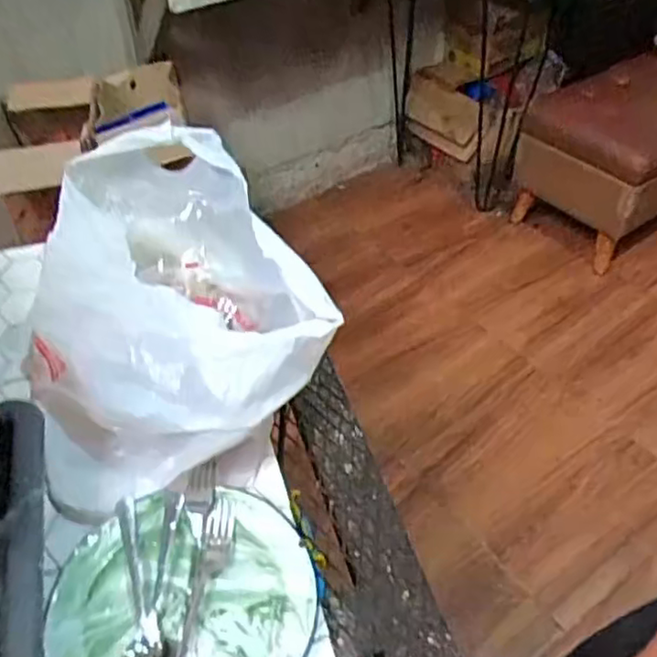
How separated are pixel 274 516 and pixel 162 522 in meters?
0.103

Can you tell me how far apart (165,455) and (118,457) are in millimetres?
59

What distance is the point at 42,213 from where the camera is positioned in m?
1.319

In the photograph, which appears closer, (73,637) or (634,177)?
(73,637)

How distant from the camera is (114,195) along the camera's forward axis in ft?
2.543

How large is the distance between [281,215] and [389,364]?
83.9 centimetres

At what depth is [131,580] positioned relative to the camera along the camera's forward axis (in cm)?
56.7

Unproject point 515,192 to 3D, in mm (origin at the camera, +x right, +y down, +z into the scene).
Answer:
(650, -472, 2259)

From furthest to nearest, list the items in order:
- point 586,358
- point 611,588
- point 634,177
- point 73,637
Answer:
point 634,177 → point 586,358 → point 611,588 → point 73,637

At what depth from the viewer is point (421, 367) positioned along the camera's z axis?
71.16 inches

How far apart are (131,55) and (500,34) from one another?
49.92 inches

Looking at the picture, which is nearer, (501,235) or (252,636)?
(252,636)

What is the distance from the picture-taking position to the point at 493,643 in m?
1.299

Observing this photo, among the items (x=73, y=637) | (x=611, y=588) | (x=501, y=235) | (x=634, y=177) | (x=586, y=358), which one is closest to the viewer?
(x=73, y=637)

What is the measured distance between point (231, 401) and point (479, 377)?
131.7cm

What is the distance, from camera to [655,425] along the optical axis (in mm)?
1699

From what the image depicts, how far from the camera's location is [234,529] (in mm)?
597

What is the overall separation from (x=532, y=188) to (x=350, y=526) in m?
1.861

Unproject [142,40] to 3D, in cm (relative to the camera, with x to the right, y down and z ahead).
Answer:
(-48.2, -74.4, 168.3)

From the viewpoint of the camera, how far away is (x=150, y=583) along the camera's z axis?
1.881 feet

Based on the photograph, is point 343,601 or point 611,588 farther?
point 611,588

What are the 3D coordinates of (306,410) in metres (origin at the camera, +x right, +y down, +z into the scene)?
(-0.024, 0.092, 0.733)

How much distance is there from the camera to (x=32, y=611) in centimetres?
47.6
